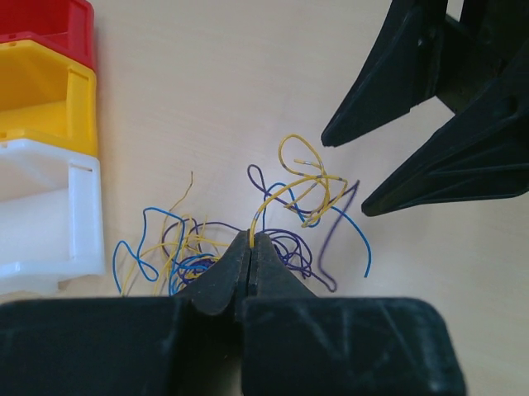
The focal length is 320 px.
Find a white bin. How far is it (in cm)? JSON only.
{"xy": [50, 185], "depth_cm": 33.0}
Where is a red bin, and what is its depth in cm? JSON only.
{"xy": [59, 25], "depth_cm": 41.6}
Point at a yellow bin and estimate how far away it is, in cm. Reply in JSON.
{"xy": [46, 88], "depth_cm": 36.5}
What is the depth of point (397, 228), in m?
0.339
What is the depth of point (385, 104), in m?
0.195
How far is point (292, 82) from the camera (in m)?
0.415
